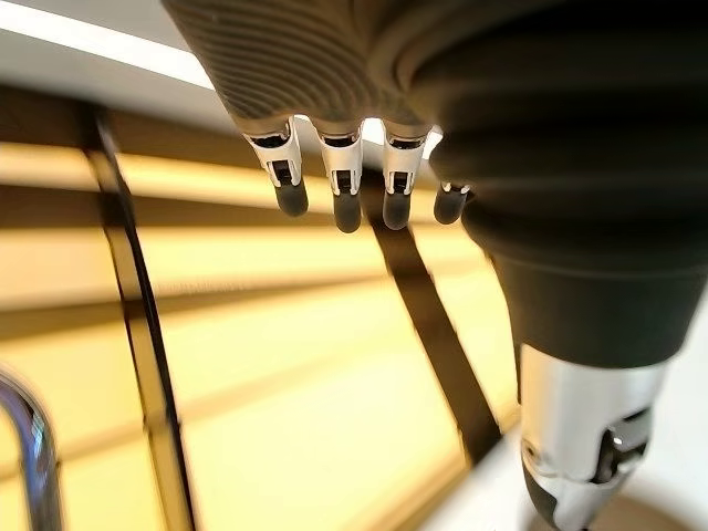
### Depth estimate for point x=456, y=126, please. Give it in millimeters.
around 65 millimeters

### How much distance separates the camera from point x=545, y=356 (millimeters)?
around 81 millimeters

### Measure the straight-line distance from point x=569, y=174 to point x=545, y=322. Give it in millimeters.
around 34 millimeters

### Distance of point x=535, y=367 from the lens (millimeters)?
around 85 millimeters

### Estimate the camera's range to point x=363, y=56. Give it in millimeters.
around 69 millimeters

